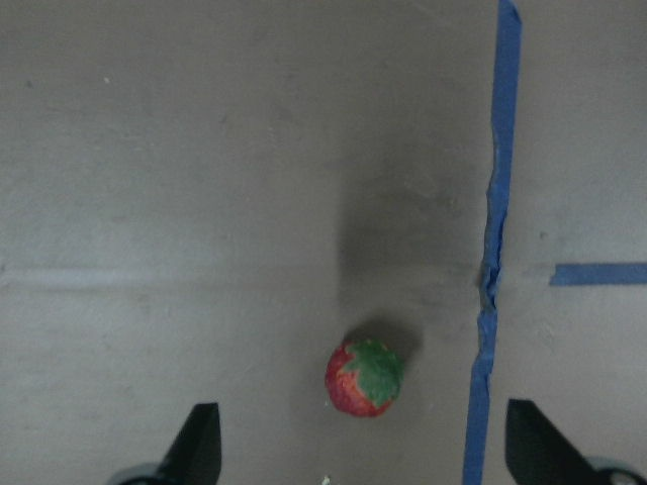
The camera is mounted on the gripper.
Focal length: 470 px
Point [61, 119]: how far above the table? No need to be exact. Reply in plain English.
Relative to the table, the height of point [61, 119] is 0 inches.
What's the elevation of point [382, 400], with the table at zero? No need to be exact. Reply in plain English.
Relative to the table, the height of point [382, 400] is 1 inch.
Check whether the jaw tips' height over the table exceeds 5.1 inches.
Nope.
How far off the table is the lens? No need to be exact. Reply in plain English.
The lens's height over the table is 8 inches.
